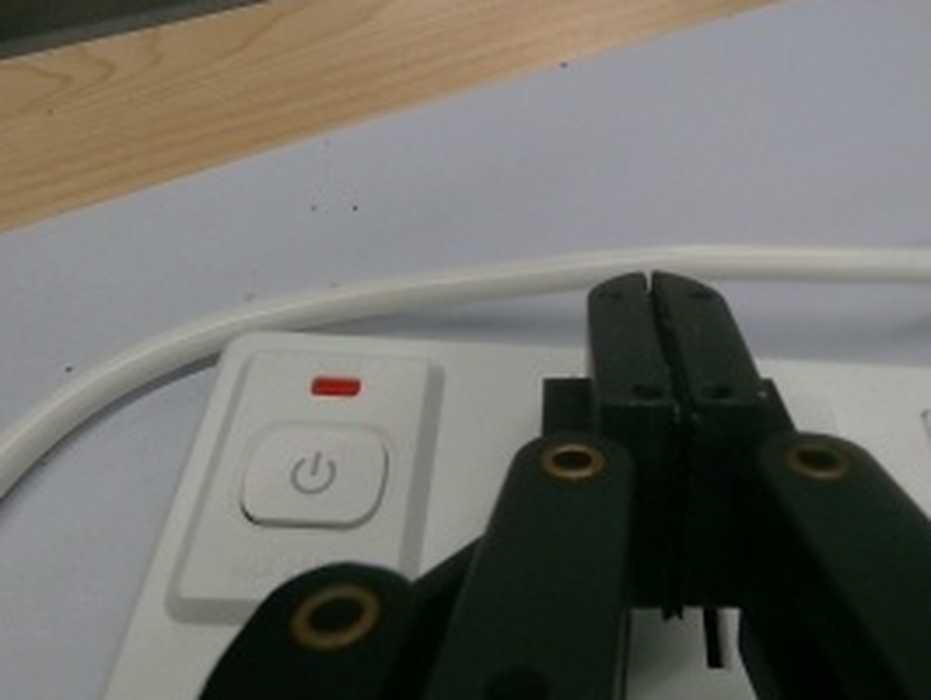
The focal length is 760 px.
Question: Hey, how wide's the power button? Roughly is fine.
Answer: 2 centimetres

